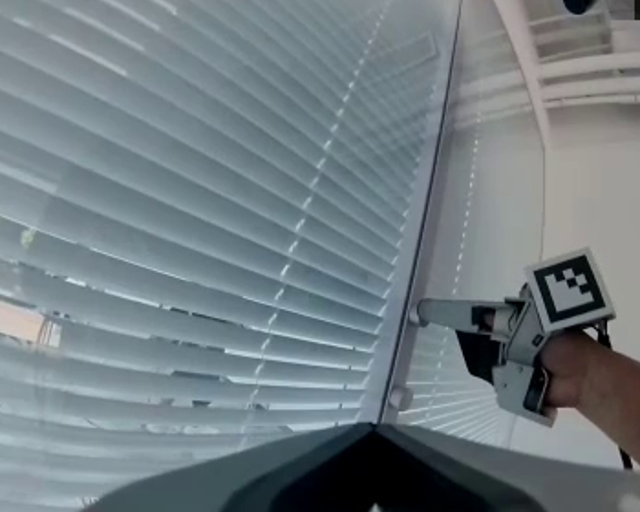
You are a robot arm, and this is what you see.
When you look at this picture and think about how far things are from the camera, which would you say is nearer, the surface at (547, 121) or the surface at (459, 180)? the surface at (459, 180)
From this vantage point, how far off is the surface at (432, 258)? approx. 39.6 centimetres
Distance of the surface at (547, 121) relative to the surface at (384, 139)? approx. 186.1 centimetres
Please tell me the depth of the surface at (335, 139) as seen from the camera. approx. 28.6 centimetres
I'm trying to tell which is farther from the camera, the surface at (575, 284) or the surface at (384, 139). the surface at (384, 139)
